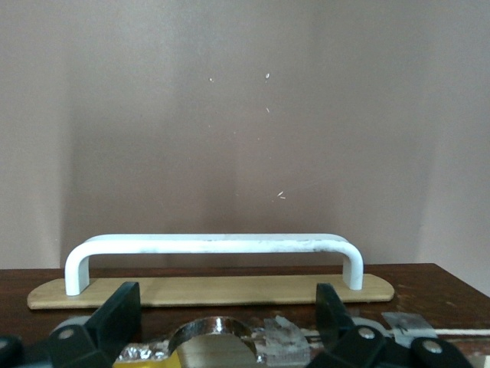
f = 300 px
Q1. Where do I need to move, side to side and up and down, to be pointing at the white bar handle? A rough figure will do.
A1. Left: 0.06 metres, up: 0.03 metres.

